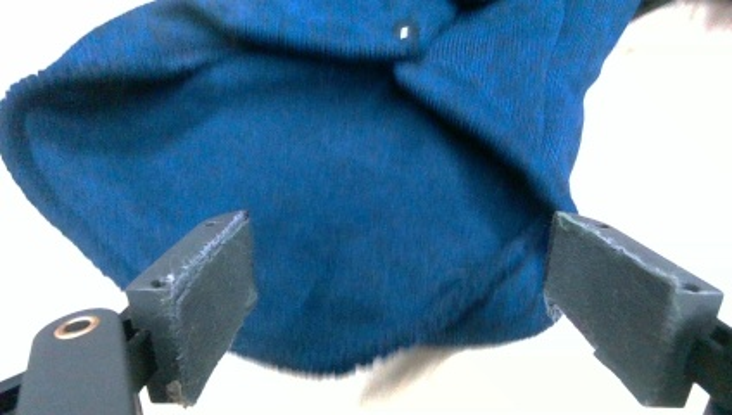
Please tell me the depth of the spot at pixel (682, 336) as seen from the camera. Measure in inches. It's 2.5in away.
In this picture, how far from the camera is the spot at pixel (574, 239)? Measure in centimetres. Approximately 8.6cm.
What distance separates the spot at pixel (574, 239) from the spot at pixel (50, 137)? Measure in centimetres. Somewhere around 21.3cm.
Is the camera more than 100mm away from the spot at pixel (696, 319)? No.
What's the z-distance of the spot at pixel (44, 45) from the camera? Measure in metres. About 0.198m.
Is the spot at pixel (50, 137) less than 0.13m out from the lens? No.
